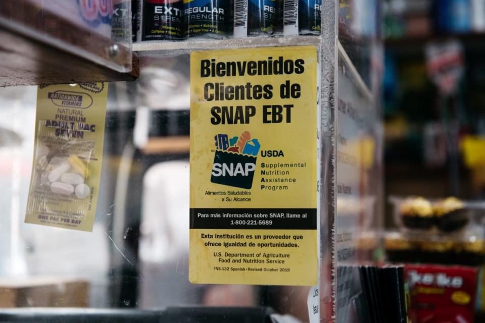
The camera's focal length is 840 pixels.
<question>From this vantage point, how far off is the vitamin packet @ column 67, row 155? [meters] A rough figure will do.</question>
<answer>approximately 0.67 m</answer>
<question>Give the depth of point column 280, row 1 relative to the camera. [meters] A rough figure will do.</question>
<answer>approximately 0.64 m</answer>
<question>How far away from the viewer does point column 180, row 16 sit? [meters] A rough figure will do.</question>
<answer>approximately 0.66 m</answer>
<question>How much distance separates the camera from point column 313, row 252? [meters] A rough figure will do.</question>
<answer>approximately 0.62 m</answer>
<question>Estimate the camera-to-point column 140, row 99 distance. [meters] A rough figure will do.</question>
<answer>approximately 0.67 m</answer>
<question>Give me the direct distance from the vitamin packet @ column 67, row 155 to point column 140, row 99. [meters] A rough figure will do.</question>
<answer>approximately 0.07 m</answer>
